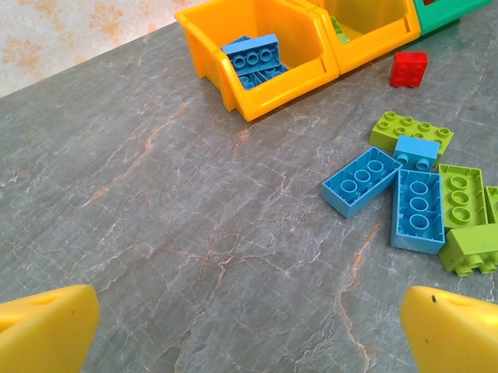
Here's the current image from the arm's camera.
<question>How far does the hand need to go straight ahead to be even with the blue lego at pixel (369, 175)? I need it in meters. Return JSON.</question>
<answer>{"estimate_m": 0.168}</answer>
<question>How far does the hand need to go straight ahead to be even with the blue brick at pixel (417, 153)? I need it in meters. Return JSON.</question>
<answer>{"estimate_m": 0.172}</answer>
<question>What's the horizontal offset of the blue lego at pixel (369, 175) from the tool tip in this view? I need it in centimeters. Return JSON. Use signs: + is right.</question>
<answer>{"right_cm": 10.0}</answer>
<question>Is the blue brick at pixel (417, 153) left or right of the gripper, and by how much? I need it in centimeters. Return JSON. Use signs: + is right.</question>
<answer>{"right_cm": 13.9}</answer>
